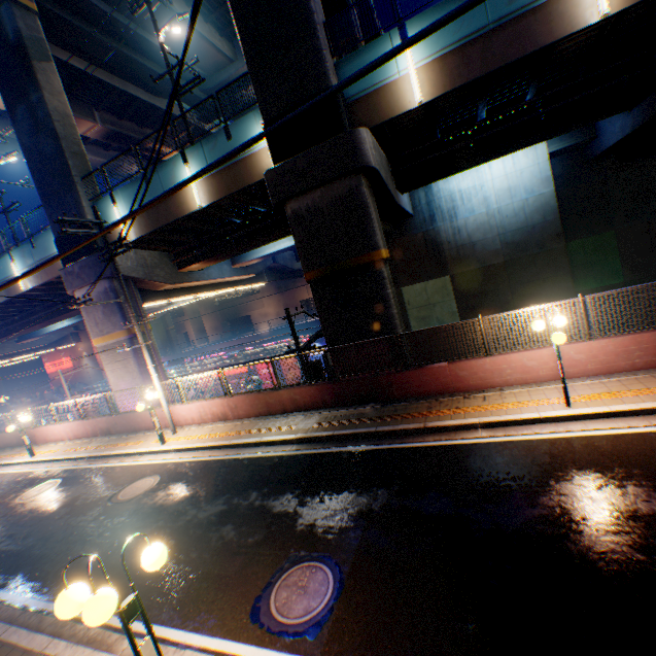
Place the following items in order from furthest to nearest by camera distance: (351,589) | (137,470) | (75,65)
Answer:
(75,65)
(137,470)
(351,589)

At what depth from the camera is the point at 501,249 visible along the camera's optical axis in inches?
742

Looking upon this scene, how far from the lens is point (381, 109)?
37.9 ft

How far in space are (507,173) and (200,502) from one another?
67.9 feet

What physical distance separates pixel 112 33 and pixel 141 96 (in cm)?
813

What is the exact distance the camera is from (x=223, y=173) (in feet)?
46.8

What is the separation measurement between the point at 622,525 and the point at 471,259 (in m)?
16.7

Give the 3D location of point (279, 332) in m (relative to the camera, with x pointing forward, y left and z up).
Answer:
(39.32, 5.79, -0.49)

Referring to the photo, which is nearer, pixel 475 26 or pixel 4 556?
pixel 4 556

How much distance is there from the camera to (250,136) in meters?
13.4

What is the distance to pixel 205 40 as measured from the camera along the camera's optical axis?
80.2ft

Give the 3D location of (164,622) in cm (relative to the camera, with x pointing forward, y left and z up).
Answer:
(545, 270, -486)

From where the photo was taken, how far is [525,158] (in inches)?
690

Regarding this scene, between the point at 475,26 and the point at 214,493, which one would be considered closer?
the point at 214,493

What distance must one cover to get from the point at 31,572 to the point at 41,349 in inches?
1753

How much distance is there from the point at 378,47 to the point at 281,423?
13465mm

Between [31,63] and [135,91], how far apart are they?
14.7 metres

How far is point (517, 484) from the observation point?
6.24 m

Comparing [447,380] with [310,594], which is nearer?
[310,594]

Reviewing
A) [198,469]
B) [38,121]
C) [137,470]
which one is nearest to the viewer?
[198,469]

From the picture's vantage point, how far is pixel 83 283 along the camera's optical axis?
1773cm

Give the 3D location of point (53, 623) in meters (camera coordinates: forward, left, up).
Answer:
(6.08, 5.06, -5.44)

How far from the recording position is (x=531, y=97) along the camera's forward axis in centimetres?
1249
